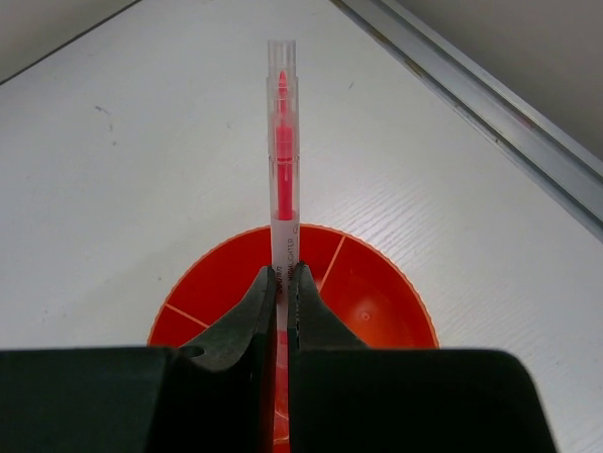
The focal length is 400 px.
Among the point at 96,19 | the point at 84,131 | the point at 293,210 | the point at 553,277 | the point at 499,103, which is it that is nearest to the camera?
the point at 293,210

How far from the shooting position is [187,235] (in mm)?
333

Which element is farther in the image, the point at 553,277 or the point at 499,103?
the point at 499,103

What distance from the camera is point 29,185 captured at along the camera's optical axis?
38.4 centimetres

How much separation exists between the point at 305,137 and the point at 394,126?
77 mm

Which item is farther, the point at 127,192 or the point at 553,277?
the point at 127,192

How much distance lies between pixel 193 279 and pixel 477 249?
0.20 meters

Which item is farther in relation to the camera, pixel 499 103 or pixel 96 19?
pixel 96 19

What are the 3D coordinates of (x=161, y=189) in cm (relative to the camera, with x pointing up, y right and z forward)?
(3.3, -12.5, 35.6)

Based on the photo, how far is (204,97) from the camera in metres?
0.39

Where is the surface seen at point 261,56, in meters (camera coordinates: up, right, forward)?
(0.171, -0.040, 0.398)

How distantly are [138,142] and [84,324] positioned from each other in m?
0.17

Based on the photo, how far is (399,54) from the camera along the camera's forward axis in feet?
1.25

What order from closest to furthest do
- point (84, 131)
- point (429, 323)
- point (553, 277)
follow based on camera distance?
1. point (429, 323)
2. point (553, 277)
3. point (84, 131)

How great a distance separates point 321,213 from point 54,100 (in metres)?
0.33

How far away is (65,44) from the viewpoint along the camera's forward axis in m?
0.47

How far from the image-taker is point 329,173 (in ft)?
1.10

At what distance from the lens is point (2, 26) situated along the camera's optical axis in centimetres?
42.7

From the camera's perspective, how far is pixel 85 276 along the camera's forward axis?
0.34 metres

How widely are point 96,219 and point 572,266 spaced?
38.2 cm

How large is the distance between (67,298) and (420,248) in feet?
0.95

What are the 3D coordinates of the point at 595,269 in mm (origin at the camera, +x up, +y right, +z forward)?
(-30, 203, 272)

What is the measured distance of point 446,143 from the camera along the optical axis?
0.33m
